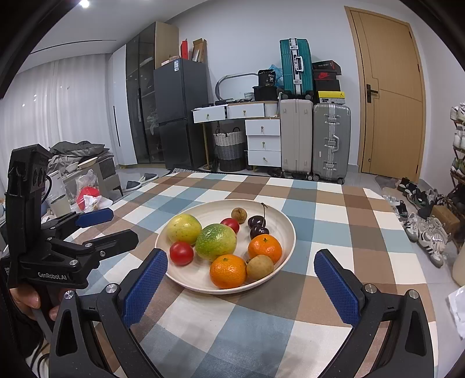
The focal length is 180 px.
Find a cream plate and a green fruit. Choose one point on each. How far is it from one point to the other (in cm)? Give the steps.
Cream plate: at (192, 276), depth ~ 23.3 cm
Green fruit: at (217, 239), depth ~ 23.2 cm
Difference in the image plane ~ 6.8 cm
Depth difference = 23.3 - 23.2 = 0.1 cm
Distance = sqrt(difference in the image plane**2 + depth difference**2) = sqrt(6.8**2 + 0.1**2) = 6.8 cm
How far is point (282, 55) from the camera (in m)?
1.390
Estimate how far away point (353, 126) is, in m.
1.794
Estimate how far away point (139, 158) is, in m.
2.953
